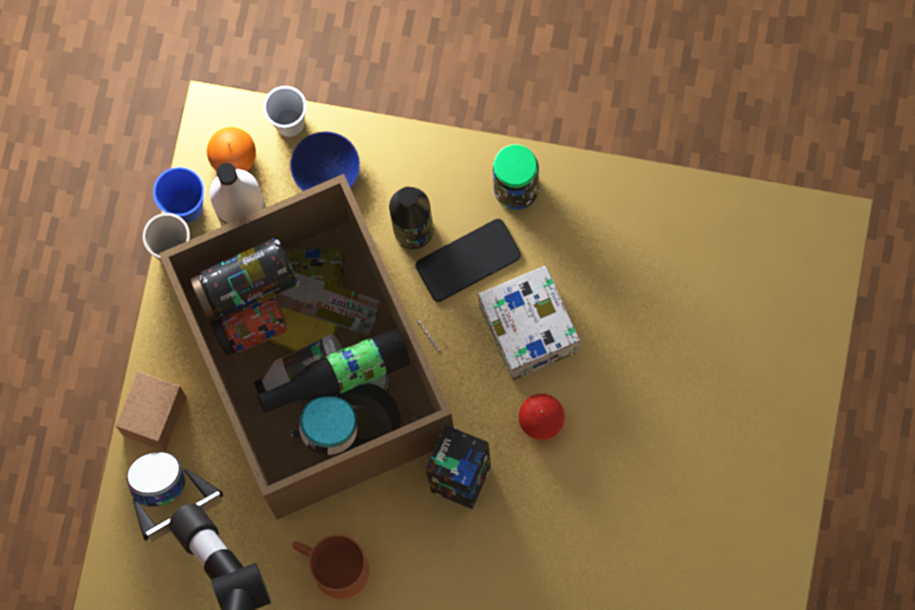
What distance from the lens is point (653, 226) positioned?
171.16 inches

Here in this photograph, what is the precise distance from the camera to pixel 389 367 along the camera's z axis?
13.678 feet

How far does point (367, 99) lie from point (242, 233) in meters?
0.955

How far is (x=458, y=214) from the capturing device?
171.69 inches

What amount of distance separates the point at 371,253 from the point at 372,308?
0.143m

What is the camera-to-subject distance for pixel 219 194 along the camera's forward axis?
4148 mm

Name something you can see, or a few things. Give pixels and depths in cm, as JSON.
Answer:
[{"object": "bottle", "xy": [341, 371], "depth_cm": 414.4}, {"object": "mug", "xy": [336, 565], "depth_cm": 423.3}]

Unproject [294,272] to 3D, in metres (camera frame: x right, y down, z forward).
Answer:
(-0.245, -0.049, 4.162)

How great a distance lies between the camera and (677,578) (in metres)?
4.218

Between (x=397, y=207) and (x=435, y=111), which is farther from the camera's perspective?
(x=435, y=111)

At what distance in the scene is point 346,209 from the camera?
14.085 feet

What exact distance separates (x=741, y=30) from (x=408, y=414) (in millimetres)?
1205

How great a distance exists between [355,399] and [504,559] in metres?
0.335

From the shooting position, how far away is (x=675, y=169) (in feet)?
14.331

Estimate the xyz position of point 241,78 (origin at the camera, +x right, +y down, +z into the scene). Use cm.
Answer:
(-39.6, -41.6, 509.8)

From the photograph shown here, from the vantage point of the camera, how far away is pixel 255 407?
429.6cm

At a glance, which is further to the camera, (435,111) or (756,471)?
(435,111)
